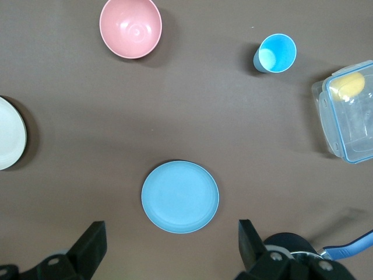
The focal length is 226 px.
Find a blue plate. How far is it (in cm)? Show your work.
Position in the image: (181, 198)
Edges: (141, 197), (219, 197)
Size in the image = 219 - 141 = 78 px
True size ~ 20.5 cm
Depth = focal length * true size / size in the image = 226 * 20.5 / 78 = 59.4 cm
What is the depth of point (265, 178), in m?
0.59
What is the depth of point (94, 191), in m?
0.61
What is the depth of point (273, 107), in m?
0.56
